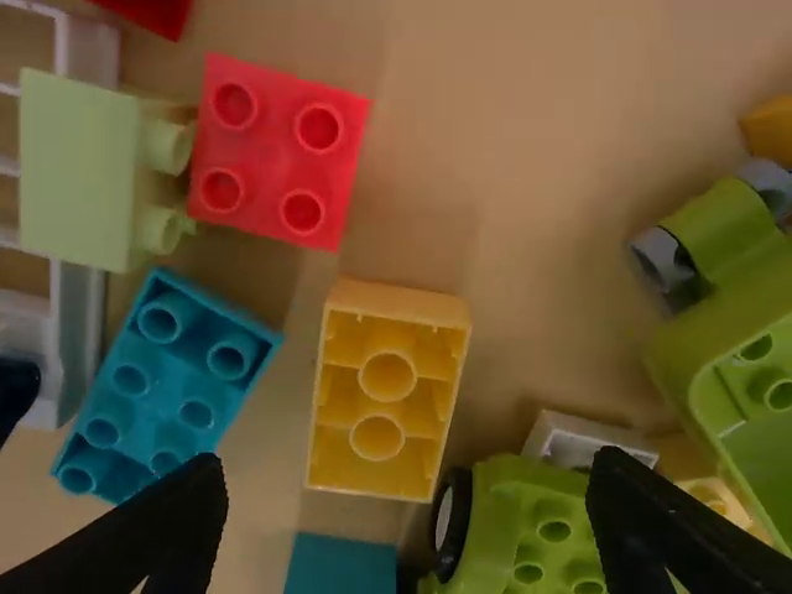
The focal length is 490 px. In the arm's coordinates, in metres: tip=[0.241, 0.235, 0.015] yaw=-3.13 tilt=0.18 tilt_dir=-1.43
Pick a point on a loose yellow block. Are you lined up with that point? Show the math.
Loose yellow block: at (386, 390)
Where the gripper would land: (410, 420)
Offset right in the image ≈ -0.006 m
Offset up in the image ≈ 0.008 m
Image right, in the arm's axes = (cos(yaw), sin(yaw)) = (cos(-3.13), sin(-3.13)) = (-1.000, -0.012)
Image up, in the arm's axes = (-sin(yaw), cos(yaw)) = (0.012, -1.000)
Move = offset right · image right + offset up · image up = -0.006 · (-1.000, -0.012) + 0.008 · (0.012, -1.000) = (0.006, -0.008) m
Target = tip + move = (0.241, 0.235) + (0.006, -0.008) = (0.247, 0.227) m
Distance to move = √(0.006² + (-0.008)²) = 0.010 m
Lined up (within 0.02 m)? 0.010 < 0.02, so yes
